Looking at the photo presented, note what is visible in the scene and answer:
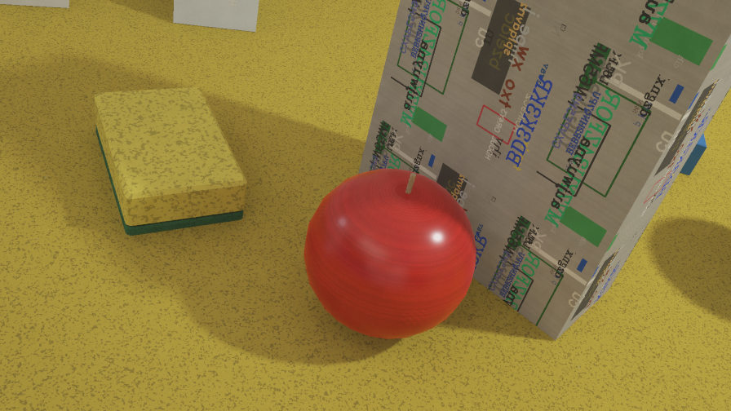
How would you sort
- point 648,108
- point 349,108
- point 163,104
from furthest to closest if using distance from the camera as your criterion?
1. point 349,108
2. point 163,104
3. point 648,108

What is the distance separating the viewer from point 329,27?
60.7 centimetres

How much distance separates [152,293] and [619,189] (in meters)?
0.23

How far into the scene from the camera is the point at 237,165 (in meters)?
0.39

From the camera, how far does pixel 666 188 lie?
0.36 metres

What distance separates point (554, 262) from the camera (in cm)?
35.6

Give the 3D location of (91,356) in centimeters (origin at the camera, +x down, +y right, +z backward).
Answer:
(6.7, -12.1, -31.2)

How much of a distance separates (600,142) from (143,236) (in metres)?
0.23

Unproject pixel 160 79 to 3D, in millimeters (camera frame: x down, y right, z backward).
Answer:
(-88, -143, -492)

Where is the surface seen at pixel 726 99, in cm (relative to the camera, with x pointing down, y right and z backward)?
(-9.8, 33.6, -65.6)

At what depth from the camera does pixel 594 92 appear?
30.8 cm

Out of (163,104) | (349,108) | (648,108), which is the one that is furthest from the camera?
(349,108)

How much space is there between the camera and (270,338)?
339 millimetres

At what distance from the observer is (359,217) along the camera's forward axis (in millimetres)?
311

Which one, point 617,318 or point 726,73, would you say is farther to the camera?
point 617,318

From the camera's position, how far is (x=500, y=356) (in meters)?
0.36

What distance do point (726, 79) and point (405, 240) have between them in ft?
0.52

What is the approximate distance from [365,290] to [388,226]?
0.03m

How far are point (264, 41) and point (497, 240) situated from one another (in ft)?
0.93

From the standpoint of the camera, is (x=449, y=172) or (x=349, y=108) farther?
(x=349, y=108)

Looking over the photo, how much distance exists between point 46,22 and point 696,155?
0.49 m

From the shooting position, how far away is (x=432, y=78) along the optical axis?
1.205 feet
